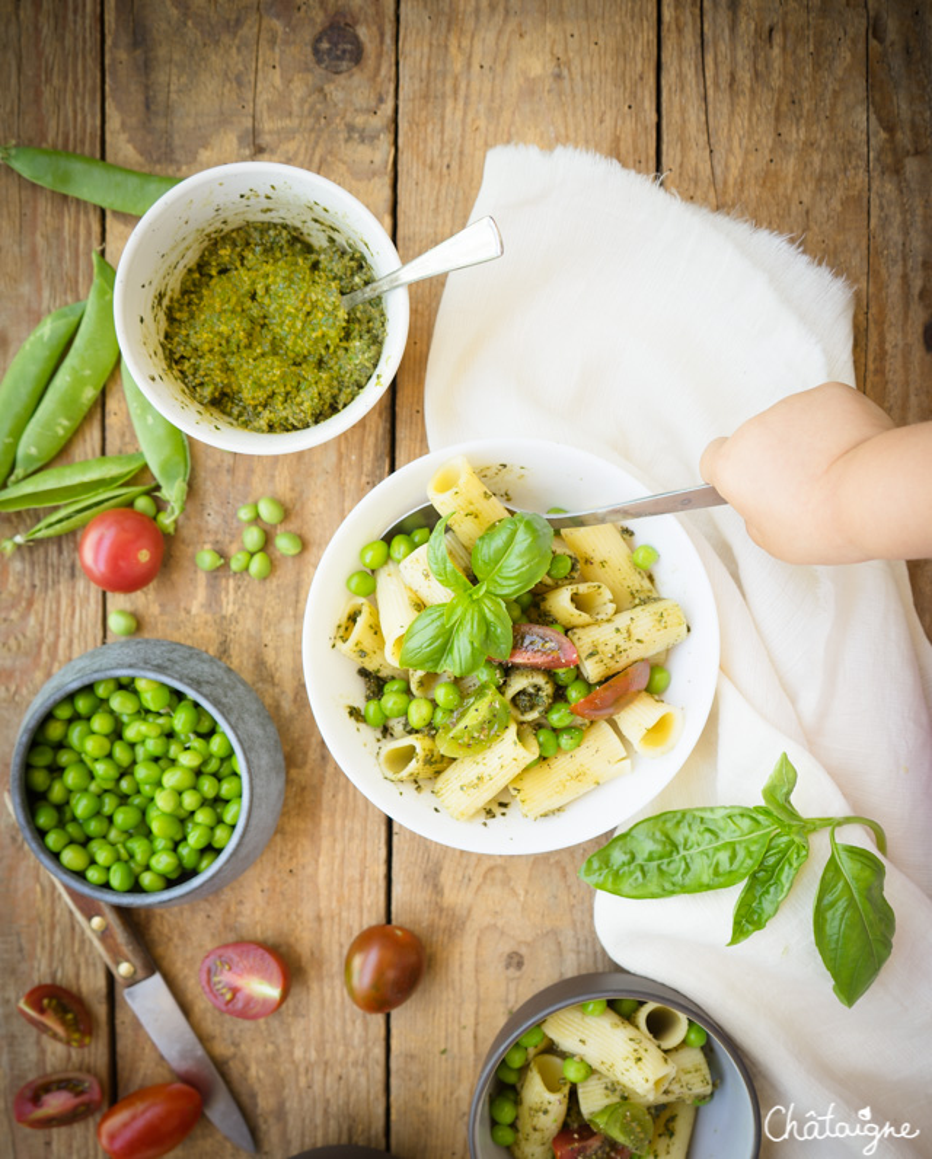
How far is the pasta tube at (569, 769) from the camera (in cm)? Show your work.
Edge pixels: (514, 796), (622, 742)
Actual size ≈ 4.8 cm
Size in pixels = sqrt((622 - 514)^2 + (796 - 742)^2) = 121 px
Focal length ≈ 1380 px
Depth = focal length * actual size / size in pixels = 1380 * 4.8 / 121 = 54.7 cm
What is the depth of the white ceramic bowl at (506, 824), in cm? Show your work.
Edge pixels: (302, 647), (721, 647)
Actual size ≈ 16.8 cm
Size in pixels = 721 - 302 = 419 px
Depth = focal length * actual size / size in pixels = 1380 * 16.8 / 419 = 55.3 cm
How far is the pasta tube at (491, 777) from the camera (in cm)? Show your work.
Edge pixels: (443, 808), (531, 728)
Actual size ≈ 4.7 cm
Size in pixels = sqrt((531 - 443)^2 + (808 - 728)^2) = 119 px
Depth = focal length * actual size / size in pixels = 1380 * 4.7 / 119 = 54.5 cm
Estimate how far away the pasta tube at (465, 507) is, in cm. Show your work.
Edge pixels: (438, 468), (487, 529)
Actual size ≈ 3.1 cm
Size in pixels = sqrt((487 - 438)^2 + (529 - 468)^2) = 78 px
Depth = focal length * actual size / size in pixels = 1380 * 3.1 / 78 = 54.8 cm
